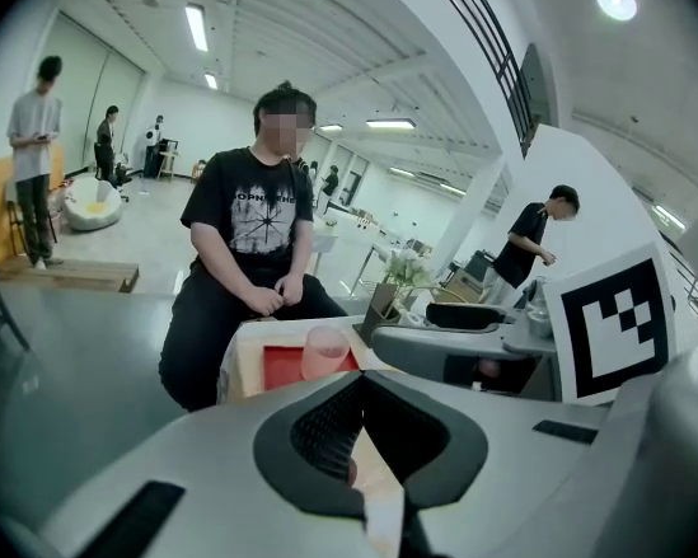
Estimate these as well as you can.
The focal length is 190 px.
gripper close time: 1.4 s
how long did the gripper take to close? It took 1.4 s to close.
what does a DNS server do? It translates domain names into IP addresses.
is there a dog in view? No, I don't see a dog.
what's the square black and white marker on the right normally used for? Visual tracking and camera localization
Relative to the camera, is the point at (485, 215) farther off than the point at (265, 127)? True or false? true
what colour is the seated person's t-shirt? It's black with a pale graphic on the front.
